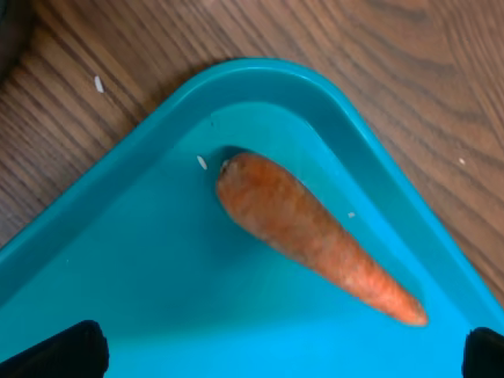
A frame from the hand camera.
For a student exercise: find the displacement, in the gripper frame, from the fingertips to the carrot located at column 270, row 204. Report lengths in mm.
left 5 mm; up 12 mm; forward 58 mm
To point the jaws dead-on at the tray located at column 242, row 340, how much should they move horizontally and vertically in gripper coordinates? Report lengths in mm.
left 20 mm; down 64 mm
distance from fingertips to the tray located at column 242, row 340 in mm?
93 mm
